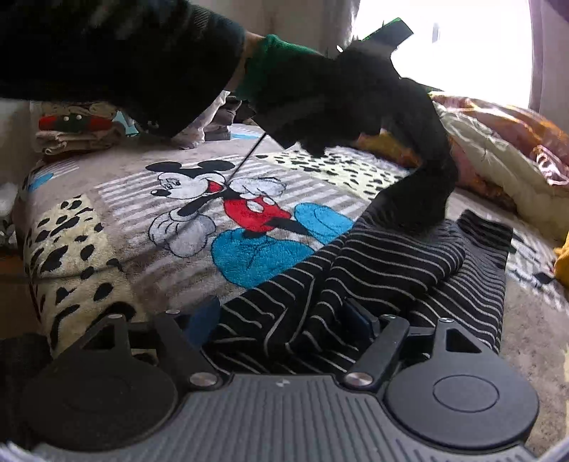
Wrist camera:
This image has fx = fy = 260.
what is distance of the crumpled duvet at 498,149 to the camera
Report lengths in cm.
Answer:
about 51.3 cm
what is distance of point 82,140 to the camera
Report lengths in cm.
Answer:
about 46.2 cm
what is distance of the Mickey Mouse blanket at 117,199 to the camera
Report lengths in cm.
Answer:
about 29.1 cm
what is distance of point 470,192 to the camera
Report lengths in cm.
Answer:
about 57.5 cm
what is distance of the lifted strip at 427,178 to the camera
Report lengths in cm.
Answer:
about 23.3 cm
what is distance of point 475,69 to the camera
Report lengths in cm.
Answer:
about 107.0 cm
